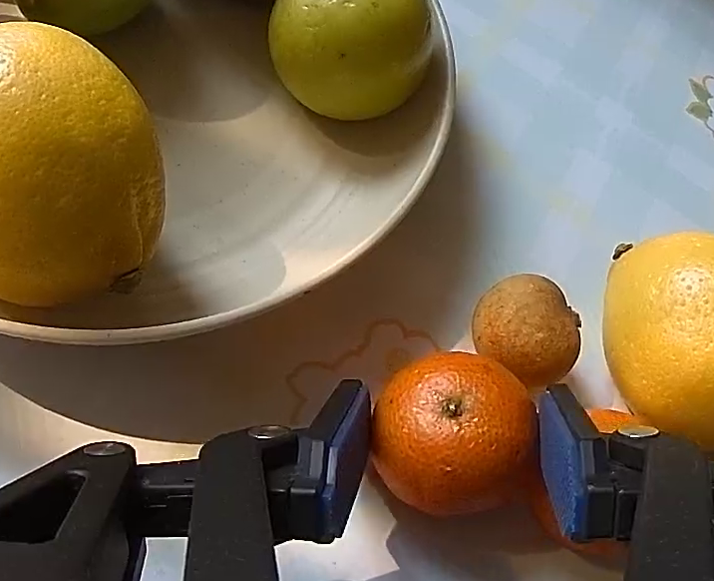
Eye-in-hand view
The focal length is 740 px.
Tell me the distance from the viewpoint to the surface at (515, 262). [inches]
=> 8.4 inches
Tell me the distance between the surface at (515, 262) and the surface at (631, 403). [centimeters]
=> 5.5 centimeters
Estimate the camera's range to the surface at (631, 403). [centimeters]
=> 18.1 centimeters
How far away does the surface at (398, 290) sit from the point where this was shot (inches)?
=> 7.8 inches
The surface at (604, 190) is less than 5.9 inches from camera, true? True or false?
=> False
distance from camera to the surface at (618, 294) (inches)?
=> 7.4 inches
